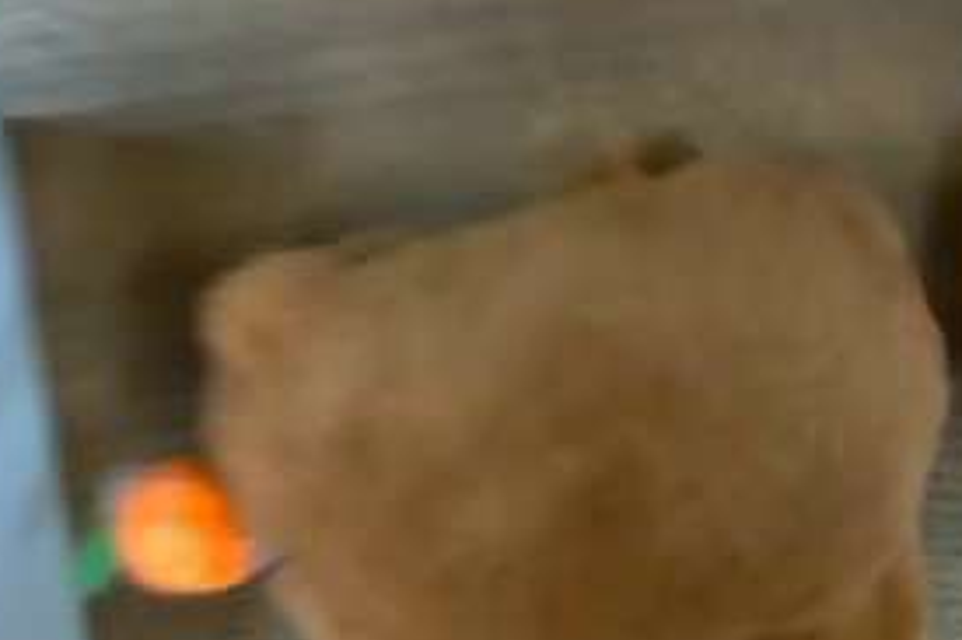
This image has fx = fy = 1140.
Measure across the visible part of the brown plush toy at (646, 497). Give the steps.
Actual size ≈ 8.9 cm
Endpoints: (284, 612), (945, 404)
Size in the image = √((945 - 284)² + (612 - 404)²) = 693 px
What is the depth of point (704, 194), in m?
0.139
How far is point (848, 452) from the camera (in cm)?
13.0
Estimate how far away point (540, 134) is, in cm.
19.6
